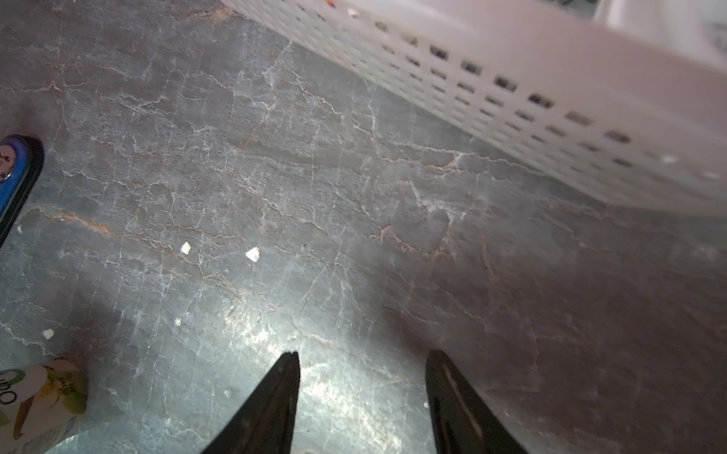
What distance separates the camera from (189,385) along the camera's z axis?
15.7 centimetres

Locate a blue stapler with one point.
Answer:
(15, 177)

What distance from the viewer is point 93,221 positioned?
7.21 inches

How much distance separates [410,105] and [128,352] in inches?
9.17

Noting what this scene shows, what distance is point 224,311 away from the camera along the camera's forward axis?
0.159m

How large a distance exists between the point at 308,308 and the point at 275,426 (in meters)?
0.076

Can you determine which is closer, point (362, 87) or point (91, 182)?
point (362, 87)

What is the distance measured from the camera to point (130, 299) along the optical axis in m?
0.171

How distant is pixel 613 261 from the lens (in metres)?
0.130

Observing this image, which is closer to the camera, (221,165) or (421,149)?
(421,149)

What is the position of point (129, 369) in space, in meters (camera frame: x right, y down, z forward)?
(-0.148, 0.088, 0.164)

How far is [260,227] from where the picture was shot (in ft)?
0.533

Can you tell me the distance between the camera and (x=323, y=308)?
15.0cm

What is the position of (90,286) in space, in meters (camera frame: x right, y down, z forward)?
(-0.186, 0.042, 0.177)

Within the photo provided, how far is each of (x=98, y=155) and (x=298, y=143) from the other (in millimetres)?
157

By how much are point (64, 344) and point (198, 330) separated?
103 mm

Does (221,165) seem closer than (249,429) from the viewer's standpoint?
No

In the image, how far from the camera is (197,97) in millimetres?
183
